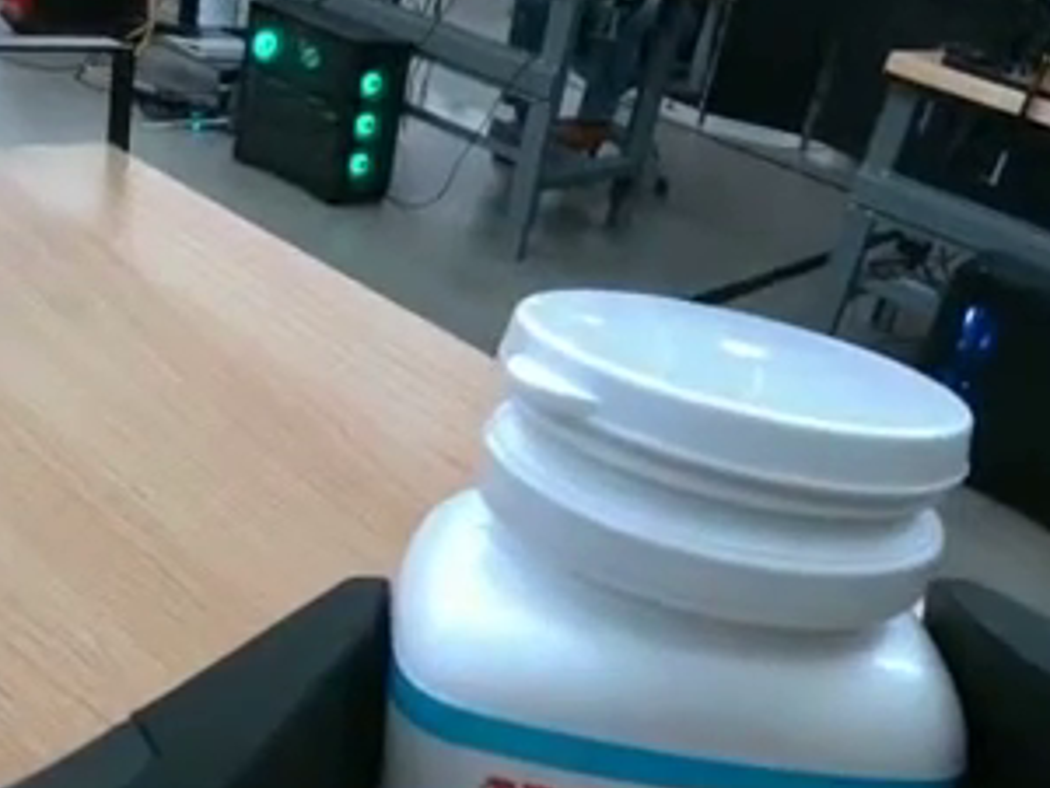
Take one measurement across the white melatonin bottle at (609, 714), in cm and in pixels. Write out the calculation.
Physical span ≈ 4.6 cm
Endpoints: (391, 677), (956, 774)
Span in the image = sqrt((956 - 391)^2 + (774 - 677)^2) = 573 px
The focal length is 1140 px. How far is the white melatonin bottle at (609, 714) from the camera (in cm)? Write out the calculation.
Depth = focal length * physical span / span in the image = 1140 * 4.6 / 573 = 9.2 cm
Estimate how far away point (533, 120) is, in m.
2.677
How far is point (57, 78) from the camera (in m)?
3.328
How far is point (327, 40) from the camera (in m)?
2.791
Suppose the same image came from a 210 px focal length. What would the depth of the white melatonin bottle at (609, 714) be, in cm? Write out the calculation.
Depth = focal length * physical span / span in the image = 210 * 4.6 / 573 = 1.7 cm
